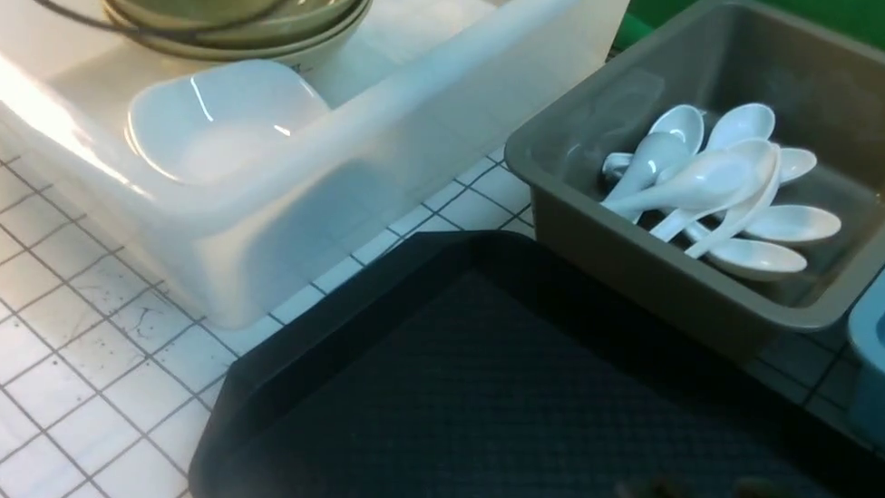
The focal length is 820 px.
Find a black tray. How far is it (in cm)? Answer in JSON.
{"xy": [450, 418], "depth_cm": 53.0}
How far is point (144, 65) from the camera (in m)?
0.755
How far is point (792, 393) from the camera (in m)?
0.541
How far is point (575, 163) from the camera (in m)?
0.631
